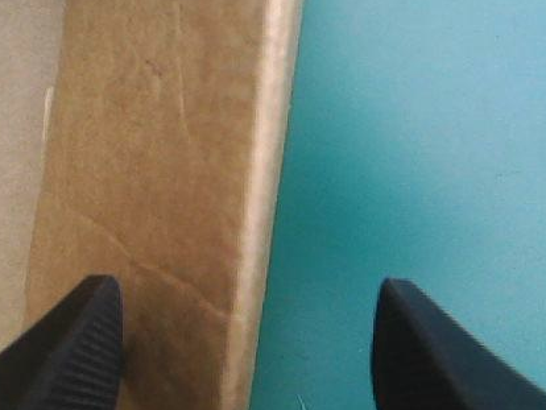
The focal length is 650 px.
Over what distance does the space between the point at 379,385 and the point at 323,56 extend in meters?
0.10

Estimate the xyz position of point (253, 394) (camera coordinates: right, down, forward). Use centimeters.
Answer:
(-0.6, 5.9, 20.9)

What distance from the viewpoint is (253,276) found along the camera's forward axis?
10.5cm

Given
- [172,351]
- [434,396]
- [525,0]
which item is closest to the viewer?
[434,396]

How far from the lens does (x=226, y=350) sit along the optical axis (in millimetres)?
106

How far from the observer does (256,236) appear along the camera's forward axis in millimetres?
103

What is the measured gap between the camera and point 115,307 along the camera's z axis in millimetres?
114

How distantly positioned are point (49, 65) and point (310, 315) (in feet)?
0.36

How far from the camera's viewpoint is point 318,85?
19.3 centimetres

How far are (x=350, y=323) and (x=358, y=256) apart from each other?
0.02m

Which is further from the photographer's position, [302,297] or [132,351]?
[302,297]

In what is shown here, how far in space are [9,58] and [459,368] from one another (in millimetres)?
164

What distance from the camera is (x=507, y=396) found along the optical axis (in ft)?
0.28

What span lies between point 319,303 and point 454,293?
0.130 feet

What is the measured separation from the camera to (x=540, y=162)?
192mm

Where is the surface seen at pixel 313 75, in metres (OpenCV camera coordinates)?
(0.012, -0.039, 0.193)

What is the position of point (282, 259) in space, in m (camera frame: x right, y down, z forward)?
(0.003, 0.016, 0.202)

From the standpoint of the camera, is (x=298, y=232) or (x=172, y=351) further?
(x=298, y=232)

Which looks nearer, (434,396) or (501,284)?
(434,396)

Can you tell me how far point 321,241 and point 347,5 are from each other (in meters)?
0.07

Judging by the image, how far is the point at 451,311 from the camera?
0.656 feet

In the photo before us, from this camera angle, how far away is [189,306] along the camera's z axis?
4.48 inches

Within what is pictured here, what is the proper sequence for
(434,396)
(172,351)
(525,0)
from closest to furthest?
(434,396) → (172,351) → (525,0)
